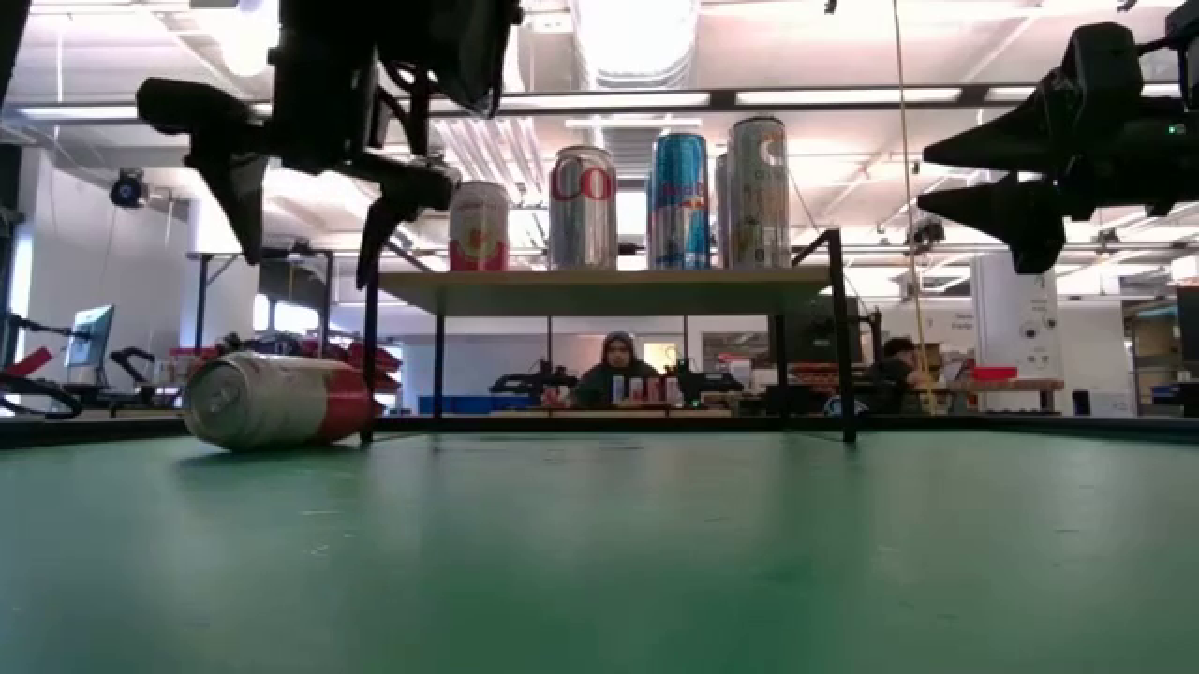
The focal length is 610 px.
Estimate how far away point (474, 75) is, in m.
0.338
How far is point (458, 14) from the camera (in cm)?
31.9
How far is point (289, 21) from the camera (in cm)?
34.3
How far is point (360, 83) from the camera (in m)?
0.365
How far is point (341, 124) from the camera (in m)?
0.368
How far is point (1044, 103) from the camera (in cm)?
37.9
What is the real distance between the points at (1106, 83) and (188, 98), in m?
0.525
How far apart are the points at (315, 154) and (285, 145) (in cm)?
2.3
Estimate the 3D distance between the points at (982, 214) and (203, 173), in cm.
52.9
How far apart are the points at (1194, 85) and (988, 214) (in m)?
0.135
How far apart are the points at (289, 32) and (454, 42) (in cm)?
10.1
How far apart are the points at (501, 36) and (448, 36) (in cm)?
3.9
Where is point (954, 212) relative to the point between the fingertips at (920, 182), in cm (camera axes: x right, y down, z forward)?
2.9, 2.0, 0.7
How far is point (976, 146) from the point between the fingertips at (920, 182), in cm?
4.7
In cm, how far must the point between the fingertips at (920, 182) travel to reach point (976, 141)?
4.7
